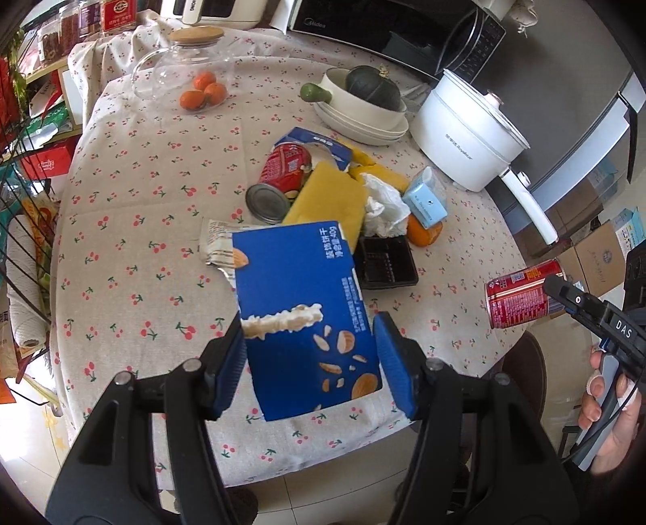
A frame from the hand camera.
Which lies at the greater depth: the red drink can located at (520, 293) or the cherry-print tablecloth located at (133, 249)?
cherry-print tablecloth
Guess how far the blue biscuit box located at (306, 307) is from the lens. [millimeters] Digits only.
108
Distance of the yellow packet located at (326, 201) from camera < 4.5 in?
nope
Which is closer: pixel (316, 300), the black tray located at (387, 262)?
pixel (316, 300)
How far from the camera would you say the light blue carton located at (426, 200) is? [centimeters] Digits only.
25.4
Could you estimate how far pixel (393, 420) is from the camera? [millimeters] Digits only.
199
